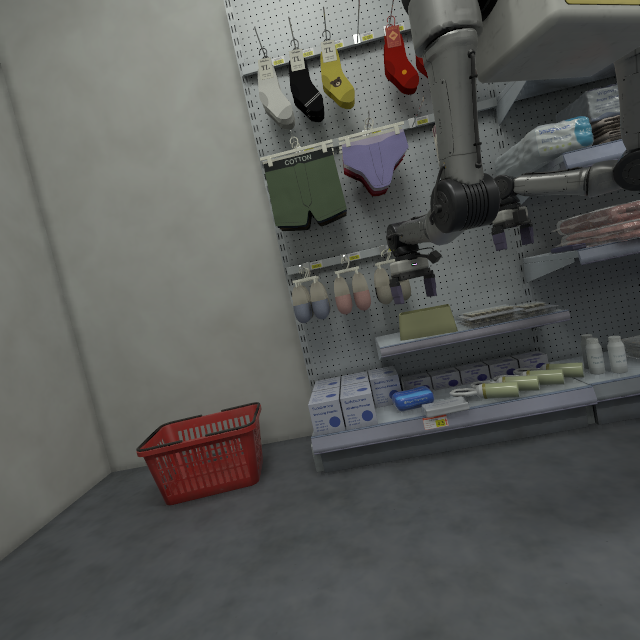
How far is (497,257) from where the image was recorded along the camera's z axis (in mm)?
1570

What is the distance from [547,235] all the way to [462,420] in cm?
85.2

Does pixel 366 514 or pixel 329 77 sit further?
pixel 329 77

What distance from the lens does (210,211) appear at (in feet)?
5.600

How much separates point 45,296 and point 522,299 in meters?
2.046

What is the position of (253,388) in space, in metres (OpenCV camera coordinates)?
(-0.307, 0.316, 1.770)

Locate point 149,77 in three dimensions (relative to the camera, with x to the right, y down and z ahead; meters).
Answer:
(-0.744, -1.058, 1.671)

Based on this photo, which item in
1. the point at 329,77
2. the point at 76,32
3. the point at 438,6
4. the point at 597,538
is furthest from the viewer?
the point at 76,32

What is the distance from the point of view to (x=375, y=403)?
149.6 centimetres

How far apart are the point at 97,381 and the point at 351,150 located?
5.064ft

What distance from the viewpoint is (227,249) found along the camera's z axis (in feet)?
5.635

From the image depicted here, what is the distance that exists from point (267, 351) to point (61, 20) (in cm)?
170.7

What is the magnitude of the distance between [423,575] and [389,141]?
51.03 inches

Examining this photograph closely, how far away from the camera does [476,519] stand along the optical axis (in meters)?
0.964

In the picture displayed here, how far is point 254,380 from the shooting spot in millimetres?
1766

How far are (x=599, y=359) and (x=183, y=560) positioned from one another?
147.2 cm

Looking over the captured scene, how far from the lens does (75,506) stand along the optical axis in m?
1.561

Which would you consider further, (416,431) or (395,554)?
(416,431)

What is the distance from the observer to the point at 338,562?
920mm

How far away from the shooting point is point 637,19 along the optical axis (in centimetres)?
62.8

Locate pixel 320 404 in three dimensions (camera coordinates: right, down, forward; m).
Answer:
(0.002, 0.294, 1.332)

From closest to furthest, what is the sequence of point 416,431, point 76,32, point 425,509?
1. point 425,509
2. point 416,431
3. point 76,32

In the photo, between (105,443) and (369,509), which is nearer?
(369,509)
